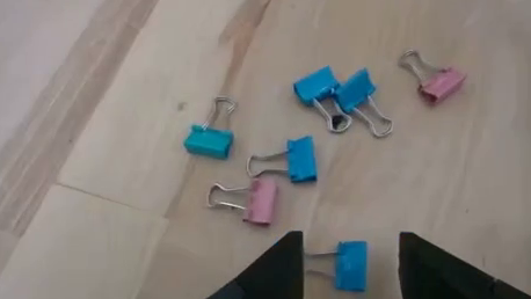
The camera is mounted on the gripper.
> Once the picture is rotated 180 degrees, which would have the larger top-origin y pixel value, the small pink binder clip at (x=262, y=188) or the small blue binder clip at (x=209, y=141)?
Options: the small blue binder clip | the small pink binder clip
the small blue binder clip
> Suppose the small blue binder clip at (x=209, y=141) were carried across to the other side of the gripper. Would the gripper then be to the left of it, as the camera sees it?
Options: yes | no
yes
